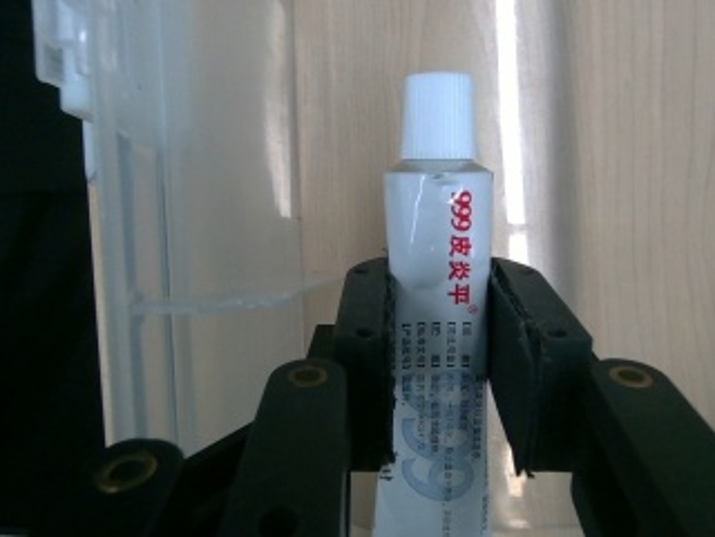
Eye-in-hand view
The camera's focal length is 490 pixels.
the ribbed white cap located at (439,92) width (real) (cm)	1.3
